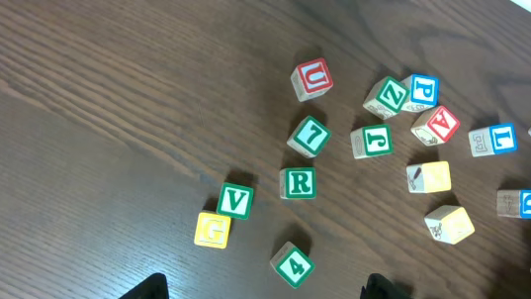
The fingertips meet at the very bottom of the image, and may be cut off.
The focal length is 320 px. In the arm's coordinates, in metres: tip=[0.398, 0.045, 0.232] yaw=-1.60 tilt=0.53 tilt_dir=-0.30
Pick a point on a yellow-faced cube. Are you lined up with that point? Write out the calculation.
Yellow-faced cube: pixel (212, 231)
Where the gripper would land: (227, 226)
Offset right in the image ≈ -0.015 m
Offset up in the image ≈ -0.004 m
Image right, in the arm's axes = (cos(yaw), sin(yaw)) = (cos(-1.60), sin(-1.60)) = (-0.029, -1.000)
Image up, in the arm's axes = (-sin(yaw), cos(yaw)) = (1.000, -0.029)
Move = offset right × image right + offset up × image up = -0.015 × (-0.029, -1.000) + (-0.004) × (1.000, -0.029) = (-0.004, 0.015) m
Goal = tip + move = (0.398, 0.045) + (-0.004, 0.015) = (0.394, 0.060) m
Length of the move = √((-0.004)² + 0.015²) = 0.016 m
Lined up (within 0.02 m)? 0.016 < 0.02, so yes
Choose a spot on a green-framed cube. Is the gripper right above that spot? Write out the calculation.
Green-framed cube: pixel (237, 194)
Where the gripper would land: (227, 226)
Offset right in the image ≈ 0.009 m
Offset up in the image ≈ 0.030 m
Image right, in the arm's axes = (cos(yaw), sin(yaw)) = (cos(-1.60), sin(-1.60)) = (-0.029, -1.000)
Image up, in the arm's axes = (-sin(yaw), cos(yaw)) = (1.000, -0.029)
Move = offset right × image right + offset up × image up = 0.009 × (-0.029, -1.000) + 0.030 × (1.000, -0.029) = (0.030, -0.010) m
Goal = tip + move = (0.398, 0.045) + (0.030, -0.010) = (0.428, 0.035) m
Length of the move = √(0.030² + (-0.010)²) = 0.032 m
Lined up (within 0.02 m)? 0.032 ≥ 0.02, so no
